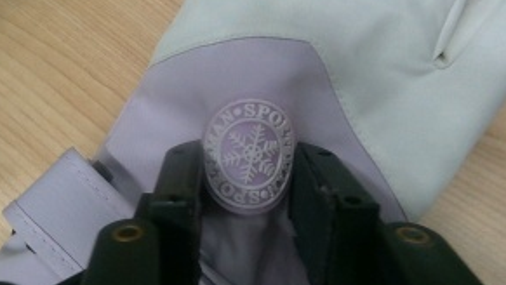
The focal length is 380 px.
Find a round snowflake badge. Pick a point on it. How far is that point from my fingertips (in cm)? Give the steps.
Where the fingertips would meet: pixel (239, 179), depth ~ 11.2 cm
Round snowflake badge: pixel (249, 136), depth ~ 9.8 cm
Forward = object depth - fingertip depth = 9.8 - 11.2 = -1.4 cm
Right of the fingertips ~ 0.1 cm
Down from the fingertips ~ -1.2 cm
Distance = sqrt(forward**2 + right**2 + down**2) = sqrt((-1.4)**2 + 0.1**2 + (-1.2)**2) = 1.8 cm
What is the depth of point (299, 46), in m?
0.13
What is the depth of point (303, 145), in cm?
10.1
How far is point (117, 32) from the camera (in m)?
0.21
